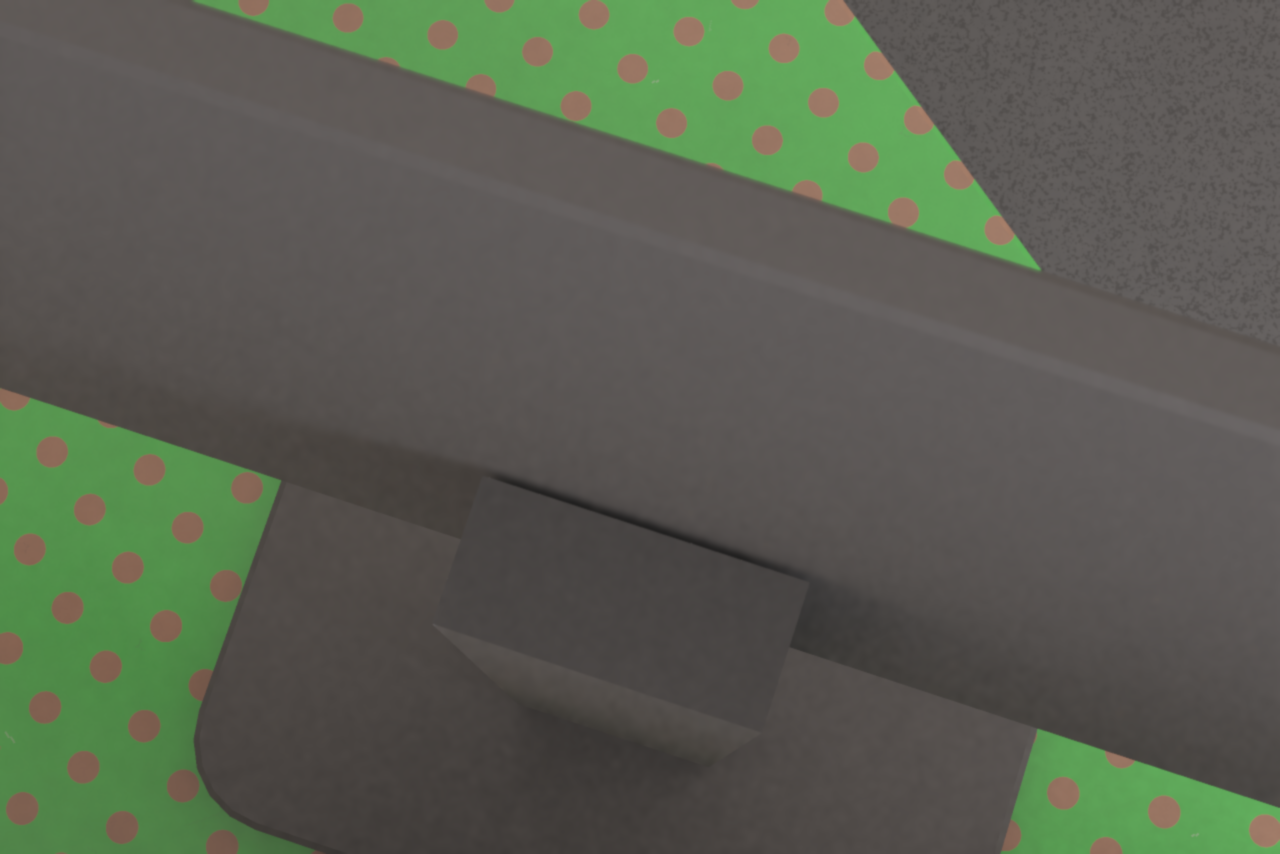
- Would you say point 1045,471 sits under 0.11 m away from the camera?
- No
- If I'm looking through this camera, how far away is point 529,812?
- The camera is 0.629 m from point 529,812.
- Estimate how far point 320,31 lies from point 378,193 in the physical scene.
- Close to 0.484 m.
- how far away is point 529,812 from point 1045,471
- It comes to 0.417 m.
